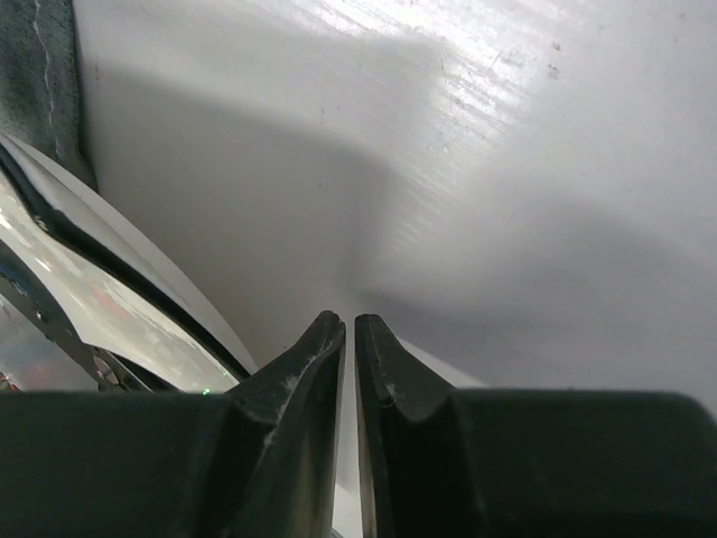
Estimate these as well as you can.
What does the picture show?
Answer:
Dark gripper fingers are held above a scuffed, pale grey surface, with a curved white and black object and a piece of grey material at the left.
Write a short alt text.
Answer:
A dark two-fingered gripper over a mostly bare, pale surface.
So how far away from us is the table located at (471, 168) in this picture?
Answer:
About 10.4 centimeters.
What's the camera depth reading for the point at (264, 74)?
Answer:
About 12.3 centimeters.
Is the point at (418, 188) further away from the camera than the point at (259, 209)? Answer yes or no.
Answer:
No.
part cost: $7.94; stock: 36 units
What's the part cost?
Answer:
$7.94
